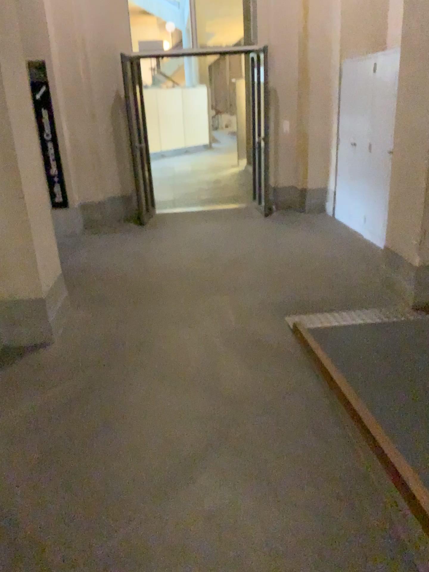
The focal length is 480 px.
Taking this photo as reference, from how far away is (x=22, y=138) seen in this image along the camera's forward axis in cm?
300

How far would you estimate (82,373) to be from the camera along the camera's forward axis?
304 cm

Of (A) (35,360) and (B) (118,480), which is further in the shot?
(A) (35,360)

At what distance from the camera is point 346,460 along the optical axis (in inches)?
86.4

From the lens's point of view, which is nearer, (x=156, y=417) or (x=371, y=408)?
(x=371, y=408)

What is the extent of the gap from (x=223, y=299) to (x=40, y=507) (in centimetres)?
235

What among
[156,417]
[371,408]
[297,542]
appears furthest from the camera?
[156,417]

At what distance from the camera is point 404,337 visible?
318cm

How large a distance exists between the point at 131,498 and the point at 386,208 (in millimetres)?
2930

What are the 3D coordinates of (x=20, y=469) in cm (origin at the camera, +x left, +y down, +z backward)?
(90, 88, -224)

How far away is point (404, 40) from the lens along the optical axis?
11.1 ft

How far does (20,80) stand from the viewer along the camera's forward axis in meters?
2.94

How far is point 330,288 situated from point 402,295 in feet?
2.00

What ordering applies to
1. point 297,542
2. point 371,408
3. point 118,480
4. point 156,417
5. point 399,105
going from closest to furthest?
1. point 297,542
2. point 118,480
3. point 371,408
4. point 156,417
5. point 399,105

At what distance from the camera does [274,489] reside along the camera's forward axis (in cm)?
205

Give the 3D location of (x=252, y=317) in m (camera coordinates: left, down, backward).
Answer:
(-0.30, 0.29, -3.71)

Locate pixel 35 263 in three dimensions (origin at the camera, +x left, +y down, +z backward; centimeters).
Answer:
(121, -11, -327)

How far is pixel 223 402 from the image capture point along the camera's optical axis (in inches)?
105

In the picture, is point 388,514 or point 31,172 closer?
point 388,514

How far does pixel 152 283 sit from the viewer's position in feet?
14.8

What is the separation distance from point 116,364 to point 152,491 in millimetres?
1182

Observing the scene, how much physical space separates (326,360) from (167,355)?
1059mm

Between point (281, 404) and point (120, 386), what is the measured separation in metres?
0.96
